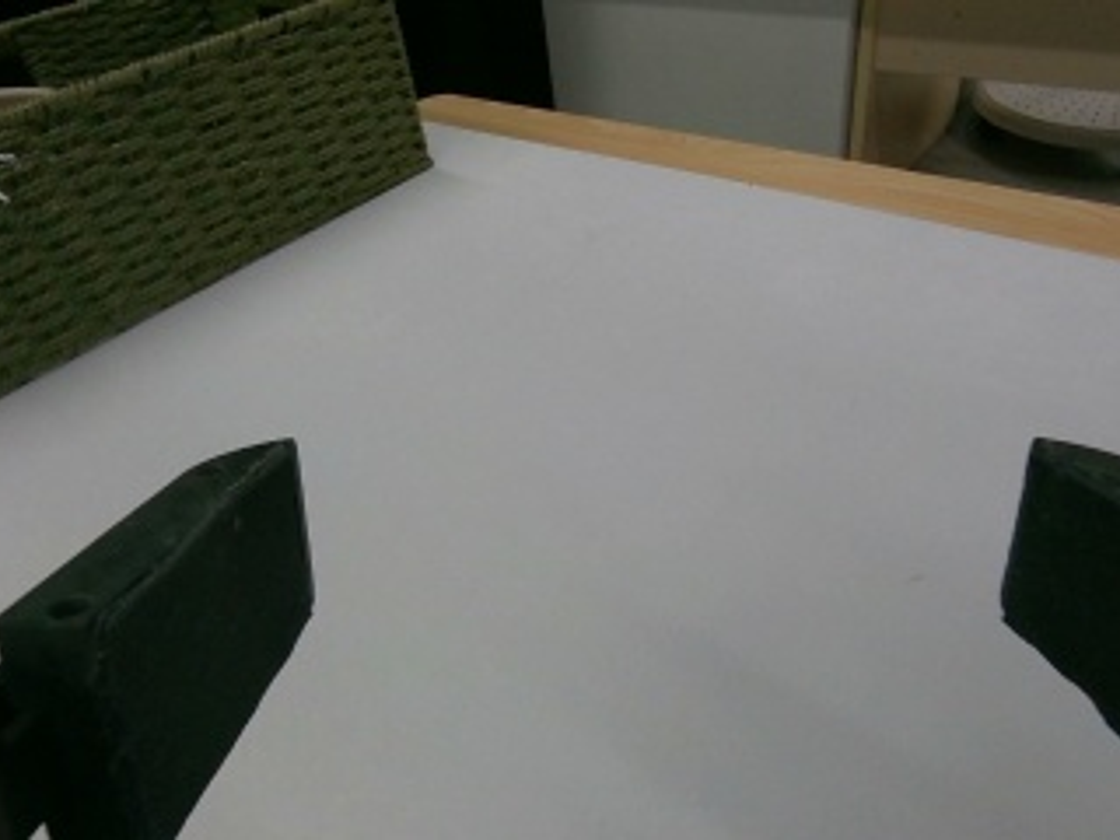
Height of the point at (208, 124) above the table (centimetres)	8.1
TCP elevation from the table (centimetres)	12.6
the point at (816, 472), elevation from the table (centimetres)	0.0
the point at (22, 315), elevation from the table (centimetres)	3.3
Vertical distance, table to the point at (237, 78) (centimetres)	9.7
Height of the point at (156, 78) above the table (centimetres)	11.1
